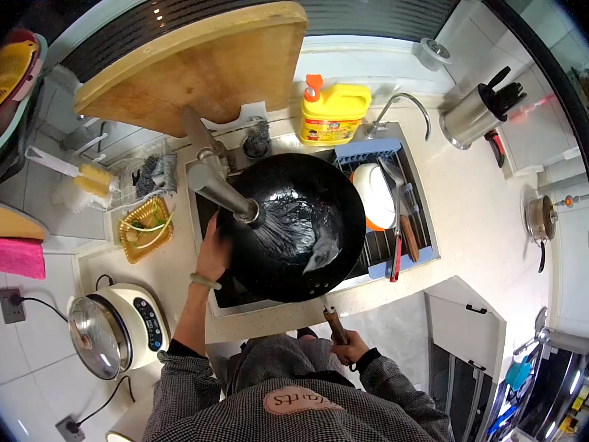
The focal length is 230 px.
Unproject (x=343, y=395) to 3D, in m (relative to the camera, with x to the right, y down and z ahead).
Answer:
(0.082, 0.292, 0.291)

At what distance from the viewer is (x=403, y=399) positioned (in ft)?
1.041

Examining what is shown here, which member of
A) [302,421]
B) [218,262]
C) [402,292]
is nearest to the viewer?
[302,421]

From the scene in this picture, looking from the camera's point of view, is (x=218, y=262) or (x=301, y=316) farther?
(x=301, y=316)

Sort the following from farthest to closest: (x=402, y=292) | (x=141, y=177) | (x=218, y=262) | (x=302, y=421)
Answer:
(x=402, y=292), (x=141, y=177), (x=218, y=262), (x=302, y=421)

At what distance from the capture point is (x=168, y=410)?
187mm

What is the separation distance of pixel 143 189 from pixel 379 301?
0.714 m

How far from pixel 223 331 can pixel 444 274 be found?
0.666 metres

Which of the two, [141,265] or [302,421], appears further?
[141,265]

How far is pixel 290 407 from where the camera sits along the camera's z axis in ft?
0.741

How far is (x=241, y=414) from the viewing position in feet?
0.693

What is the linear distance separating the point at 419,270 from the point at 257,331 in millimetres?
484

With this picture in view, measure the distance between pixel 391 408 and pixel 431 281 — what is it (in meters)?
0.429

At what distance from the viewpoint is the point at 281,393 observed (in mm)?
275

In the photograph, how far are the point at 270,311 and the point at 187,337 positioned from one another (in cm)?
24.6

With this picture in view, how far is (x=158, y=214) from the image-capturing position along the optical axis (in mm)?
570

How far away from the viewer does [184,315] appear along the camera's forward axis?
354mm

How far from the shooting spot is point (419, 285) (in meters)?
0.572

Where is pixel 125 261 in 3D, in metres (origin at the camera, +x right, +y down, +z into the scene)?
(-0.507, 0.113, 0.531)

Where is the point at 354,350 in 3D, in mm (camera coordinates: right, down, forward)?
(139, 297, 449)

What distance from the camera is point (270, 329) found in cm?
54.2

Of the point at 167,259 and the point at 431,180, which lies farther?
the point at 431,180

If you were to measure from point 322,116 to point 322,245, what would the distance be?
1.001ft
